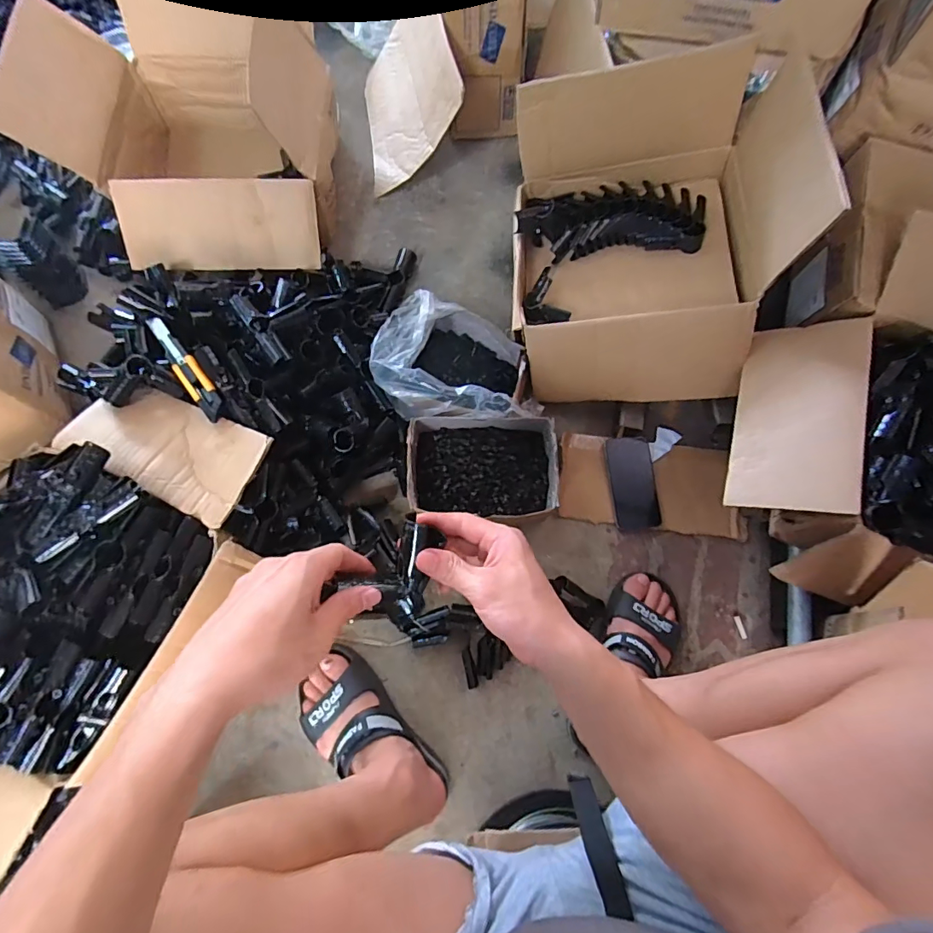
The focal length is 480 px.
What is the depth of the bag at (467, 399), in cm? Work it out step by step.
Edges: (368, 358), (523, 358)
Physical size across the view ~ 23.9 cm
Size in the image = 523 - 368 = 155 px
Depth = focal length * physical size / size in the image = 480 * 23.9 / 155 = 74.0 cm
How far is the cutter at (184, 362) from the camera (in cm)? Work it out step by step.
Edges: (148, 318), (220, 416)
Physical size across the view ~ 17.3 cm
Size in the image = sqrt((220 - 148)**2 + (416 - 318)**2) = 122 px
Depth = focal length * physical size / size in the image = 480 * 17.3 / 122 = 68.1 cm
